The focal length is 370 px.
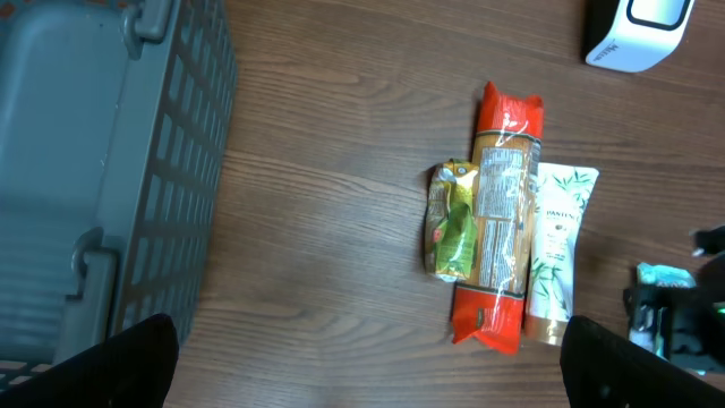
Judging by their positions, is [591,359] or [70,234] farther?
[70,234]

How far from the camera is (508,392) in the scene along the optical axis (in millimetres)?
436

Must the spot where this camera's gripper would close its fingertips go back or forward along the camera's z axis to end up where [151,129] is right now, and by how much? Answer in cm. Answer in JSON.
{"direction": "forward", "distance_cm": 7.7}

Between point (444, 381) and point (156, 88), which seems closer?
point (156, 88)

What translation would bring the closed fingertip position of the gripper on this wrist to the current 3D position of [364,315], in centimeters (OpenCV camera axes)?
(0.1, 9.5, 33.2)

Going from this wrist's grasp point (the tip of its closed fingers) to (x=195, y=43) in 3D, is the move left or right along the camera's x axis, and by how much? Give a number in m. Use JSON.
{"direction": "left", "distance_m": 0.108}

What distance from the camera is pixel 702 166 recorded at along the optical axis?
0.490m

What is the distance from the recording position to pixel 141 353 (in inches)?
3.25

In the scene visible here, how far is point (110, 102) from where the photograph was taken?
0.401 metres

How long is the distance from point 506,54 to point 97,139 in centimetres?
49.7

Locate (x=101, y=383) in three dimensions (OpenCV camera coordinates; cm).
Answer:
(-5.2, 3.5, 7.1)

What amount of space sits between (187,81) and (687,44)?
639 millimetres

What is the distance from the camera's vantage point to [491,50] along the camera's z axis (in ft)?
1.555

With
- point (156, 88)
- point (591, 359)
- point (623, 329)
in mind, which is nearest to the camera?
point (591, 359)

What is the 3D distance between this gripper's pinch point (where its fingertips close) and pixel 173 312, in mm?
247

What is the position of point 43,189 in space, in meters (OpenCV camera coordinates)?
(-0.337, -0.016, 0.381)

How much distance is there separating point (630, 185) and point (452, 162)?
0.877 feet

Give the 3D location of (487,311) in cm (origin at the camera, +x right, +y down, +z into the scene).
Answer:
(13.4, 11.5, 39.9)

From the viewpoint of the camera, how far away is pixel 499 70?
472mm

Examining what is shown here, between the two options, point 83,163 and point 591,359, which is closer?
point 591,359

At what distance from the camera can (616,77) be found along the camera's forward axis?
0.489 meters

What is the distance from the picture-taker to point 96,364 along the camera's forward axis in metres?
0.071

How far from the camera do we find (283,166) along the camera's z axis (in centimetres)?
43.3

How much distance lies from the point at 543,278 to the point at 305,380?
291 millimetres

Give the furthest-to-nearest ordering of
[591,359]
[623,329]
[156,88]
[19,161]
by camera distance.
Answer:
1. [623,329]
2. [19,161]
3. [156,88]
4. [591,359]

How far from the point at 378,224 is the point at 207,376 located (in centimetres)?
25.6

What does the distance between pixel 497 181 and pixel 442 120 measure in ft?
0.342
